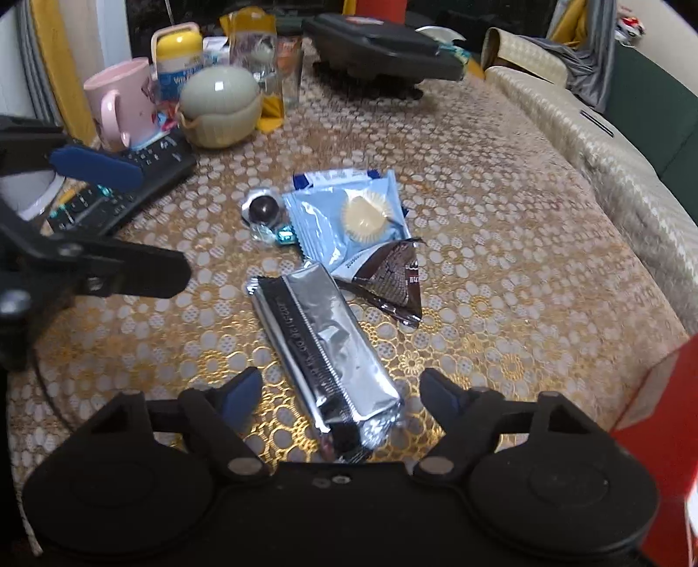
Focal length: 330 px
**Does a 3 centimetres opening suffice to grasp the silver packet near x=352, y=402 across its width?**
No

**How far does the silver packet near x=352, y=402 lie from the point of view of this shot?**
0.150 metres

